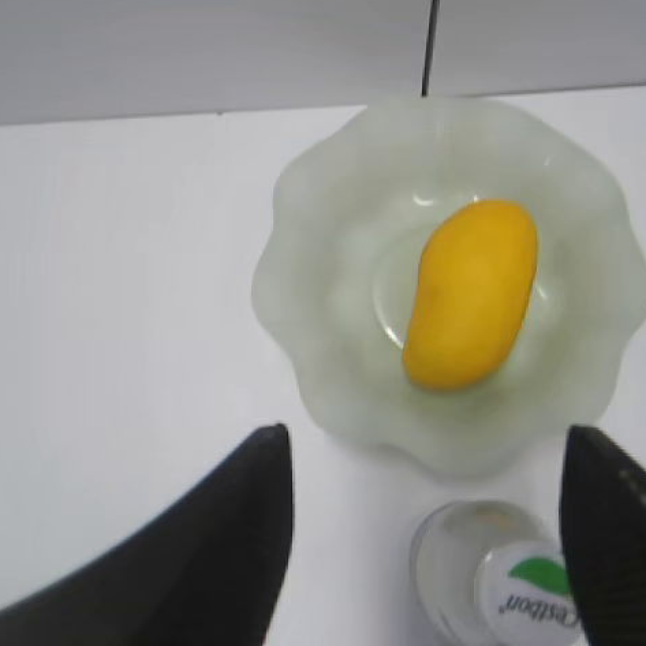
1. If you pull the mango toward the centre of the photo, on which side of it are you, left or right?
Left
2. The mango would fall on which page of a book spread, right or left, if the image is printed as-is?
Right
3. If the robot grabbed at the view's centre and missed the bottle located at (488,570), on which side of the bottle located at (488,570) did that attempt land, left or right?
Left
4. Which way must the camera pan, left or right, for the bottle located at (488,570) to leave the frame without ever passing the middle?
Left
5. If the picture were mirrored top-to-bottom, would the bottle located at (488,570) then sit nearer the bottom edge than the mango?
No
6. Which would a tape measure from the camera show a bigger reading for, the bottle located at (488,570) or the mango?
The mango
